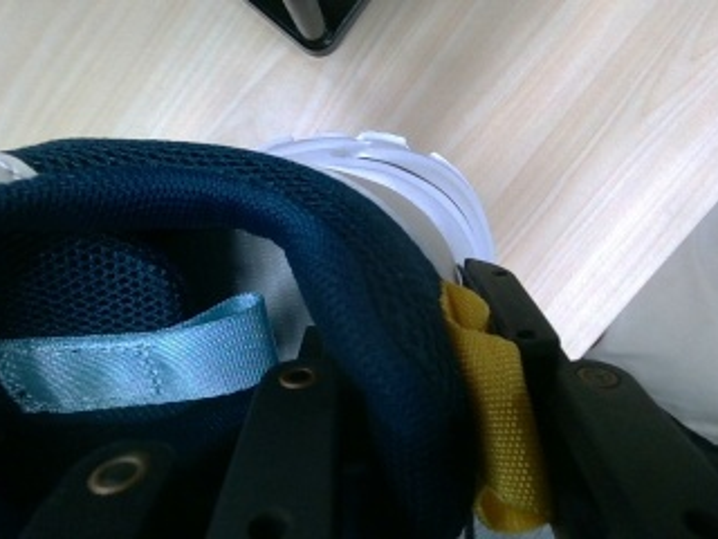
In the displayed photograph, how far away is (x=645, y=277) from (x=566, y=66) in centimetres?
13.8

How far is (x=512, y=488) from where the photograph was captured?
7.0 cm

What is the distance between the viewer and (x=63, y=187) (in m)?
0.083

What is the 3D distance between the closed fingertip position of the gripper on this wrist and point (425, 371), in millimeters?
40

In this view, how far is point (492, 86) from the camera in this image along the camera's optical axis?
0.283 m

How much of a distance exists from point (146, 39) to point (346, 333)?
0.915 feet

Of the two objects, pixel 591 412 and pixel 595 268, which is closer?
pixel 591 412

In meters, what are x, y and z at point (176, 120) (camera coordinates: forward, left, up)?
(0.292, 0.108, 0.088)

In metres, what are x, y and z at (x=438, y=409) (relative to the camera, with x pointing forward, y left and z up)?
(0.072, -0.012, -0.021)

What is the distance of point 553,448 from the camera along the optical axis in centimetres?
7.0

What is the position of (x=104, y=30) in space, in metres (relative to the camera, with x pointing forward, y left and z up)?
(0.284, 0.147, 0.138)

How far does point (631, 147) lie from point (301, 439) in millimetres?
298

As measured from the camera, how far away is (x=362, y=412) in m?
0.076

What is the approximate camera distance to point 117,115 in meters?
0.293

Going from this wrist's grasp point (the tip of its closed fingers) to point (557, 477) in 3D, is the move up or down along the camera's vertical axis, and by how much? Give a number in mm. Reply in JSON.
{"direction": "down", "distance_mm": 22}

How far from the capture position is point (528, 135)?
0.287 meters

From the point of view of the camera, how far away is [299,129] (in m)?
0.290

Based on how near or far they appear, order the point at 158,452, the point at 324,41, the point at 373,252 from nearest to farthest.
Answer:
the point at 158,452 → the point at 373,252 → the point at 324,41

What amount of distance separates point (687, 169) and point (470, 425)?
11.49 inches

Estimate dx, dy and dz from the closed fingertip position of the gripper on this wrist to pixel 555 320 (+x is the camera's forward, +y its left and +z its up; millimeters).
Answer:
(194, -112, -25)

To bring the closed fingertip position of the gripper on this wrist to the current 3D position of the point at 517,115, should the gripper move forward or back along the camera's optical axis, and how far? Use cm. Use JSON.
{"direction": "forward", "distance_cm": 17.2}

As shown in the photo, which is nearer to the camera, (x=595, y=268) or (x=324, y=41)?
(x=324, y=41)

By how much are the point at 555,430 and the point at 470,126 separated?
0.808 ft

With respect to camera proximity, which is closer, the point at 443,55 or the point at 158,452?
the point at 158,452

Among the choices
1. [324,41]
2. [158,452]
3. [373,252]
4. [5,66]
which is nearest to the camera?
[158,452]

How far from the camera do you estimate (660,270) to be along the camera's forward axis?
392 mm
